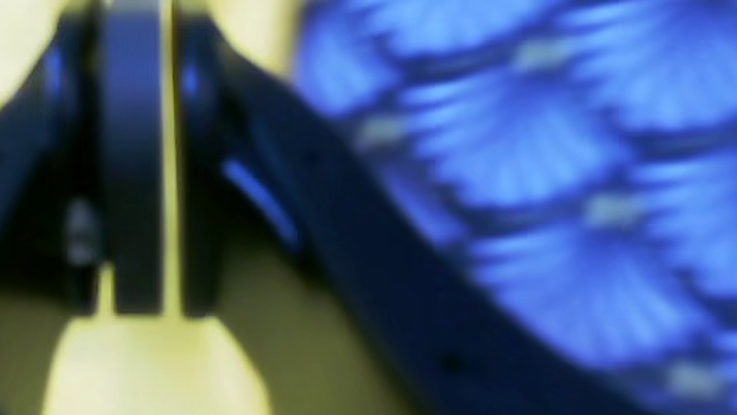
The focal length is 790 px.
Operator: I'm trying to tell which is farther from the camera, the spot at pixel (210, 114) or the spot at pixel (463, 132).
Robot: spot at pixel (463, 132)
Operator: Distance of the spot at pixel (108, 382) from the lens, in cm? Just the number.
Robot: 13.6
Operator: Report the point-to-point distance between the spot at pixel (108, 382) and the spot at pixel (487, 69). [cm] Just the number.
Robot: 8.4
Operator: does the spot at pixel (506, 223) sit further than 30 centimeters away from the lens
Write 1 for yes and 0 for no.
Robot: 0
Operator: How distant is the spot at pixel (210, 114) from the spot at pixel (463, 132), in cm? Just the number.
Robot: 6.0
